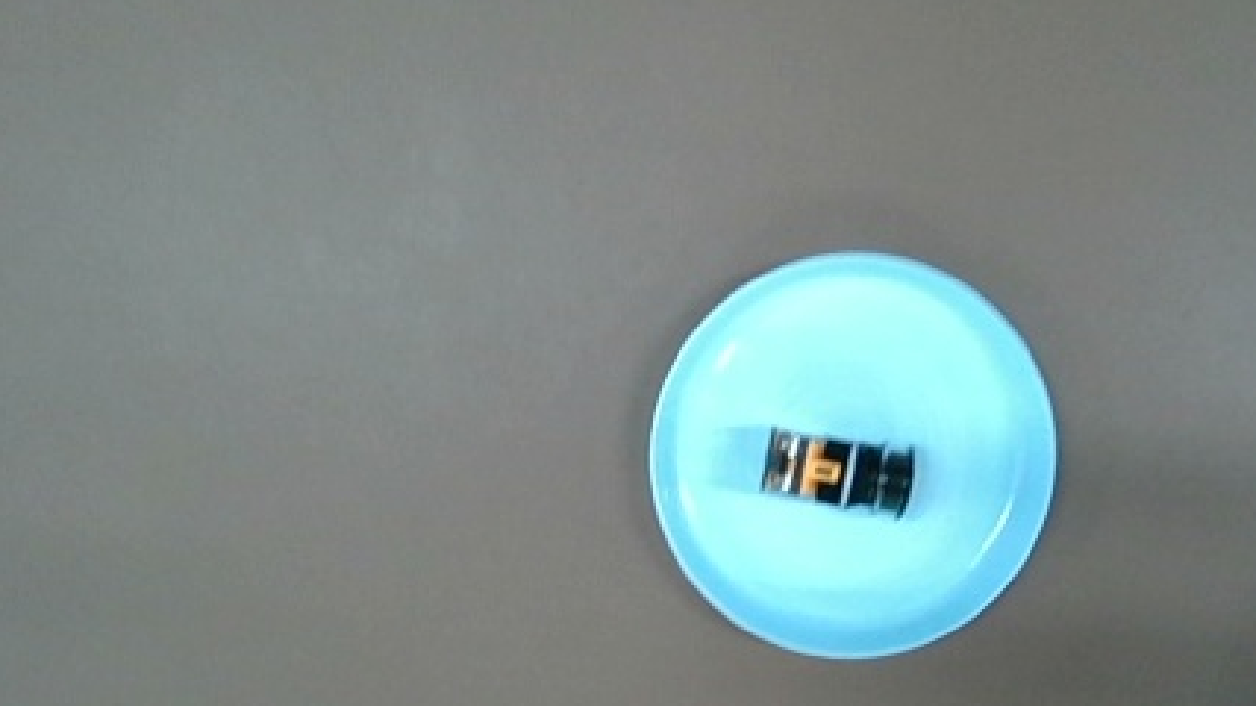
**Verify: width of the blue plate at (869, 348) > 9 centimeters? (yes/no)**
Yes

